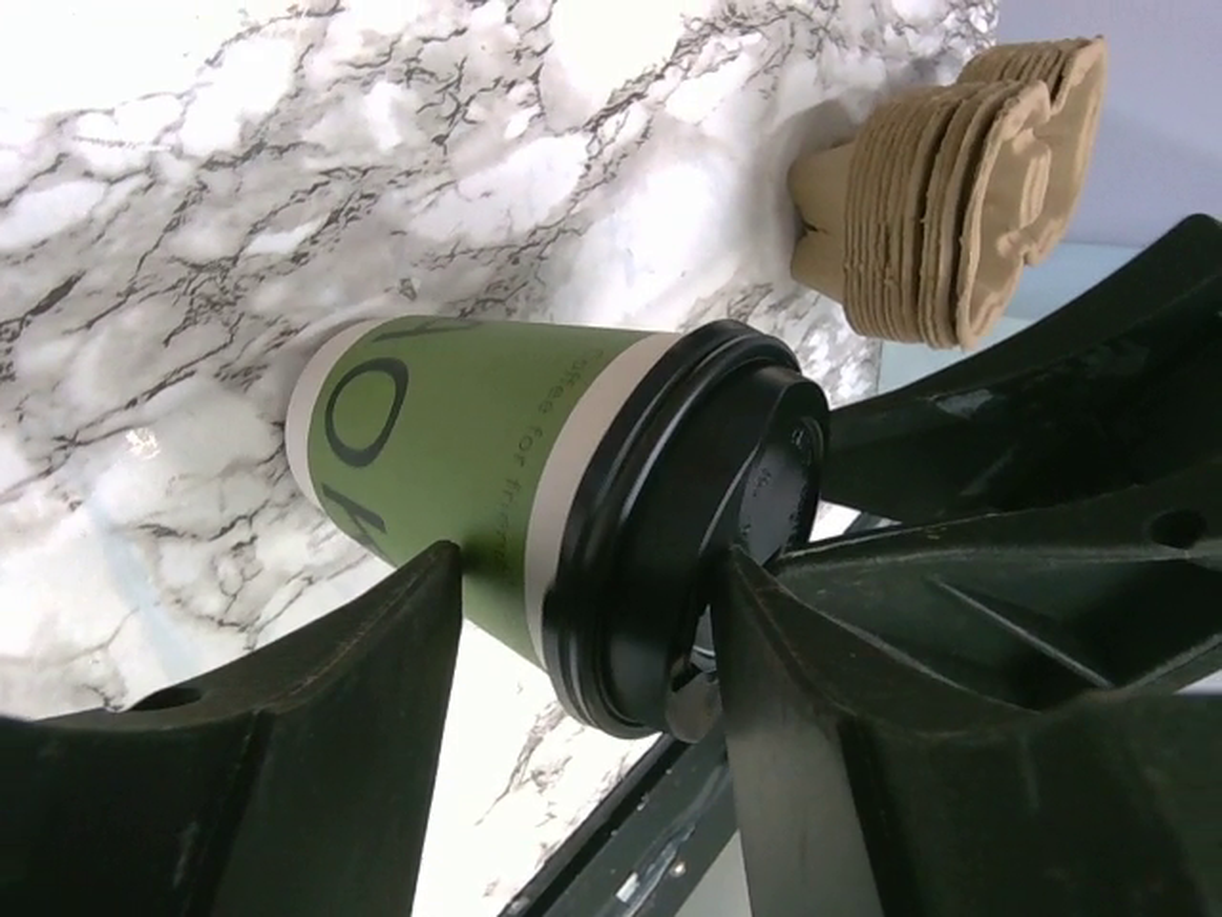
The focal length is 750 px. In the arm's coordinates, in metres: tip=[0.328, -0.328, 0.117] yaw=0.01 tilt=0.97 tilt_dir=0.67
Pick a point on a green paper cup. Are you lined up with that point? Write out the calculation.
Green paper cup: pixel (510, 440)
Where the gripper would land, going straight down: (584, 561)
Error right in the image ≈ -0.008 m
Error up in the image ≈ 0.025 m
Image right, in the arm's axes = (cos(yaw), sin(yaw)) = (cos(0.01), sin(0.01)) = (1.000, 0.010)
Image up, in the arm's axes = (-sin(yaw), cos(yaw)) = (-0.010, 1.000)
Move = error right · image right + error up · image up = -0.008 · (1.000, 0.010) + 0.025 · (-0.010, 1.000) = (-0.008, 0.025) m
Goal = tip + move = (0.328, -0.328) + (-0.008, 0.025) = (0.320, -0.303) m
Distance to move = √((-0.008)² + 0.025²) = 0.026 m
Lined up (within 0.02 m)? 0.026 ≥ 0.02, so no
